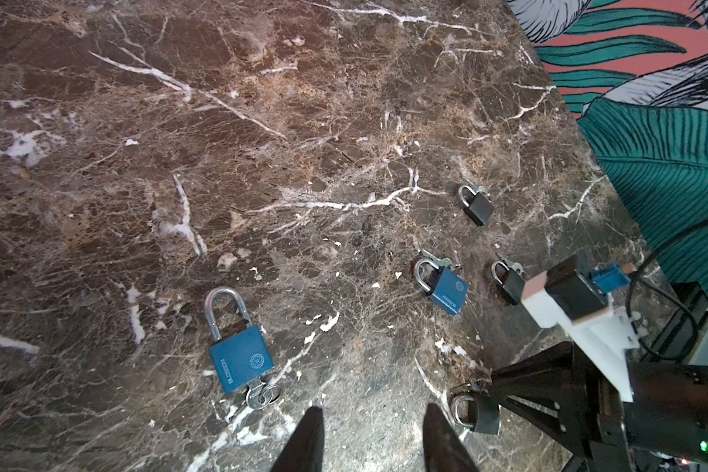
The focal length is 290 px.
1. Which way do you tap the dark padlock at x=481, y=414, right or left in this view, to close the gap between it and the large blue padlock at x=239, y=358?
left
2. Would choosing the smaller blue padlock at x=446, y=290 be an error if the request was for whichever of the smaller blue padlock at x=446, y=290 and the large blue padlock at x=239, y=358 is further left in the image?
yes
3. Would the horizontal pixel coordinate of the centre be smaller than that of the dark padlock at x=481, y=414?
yes
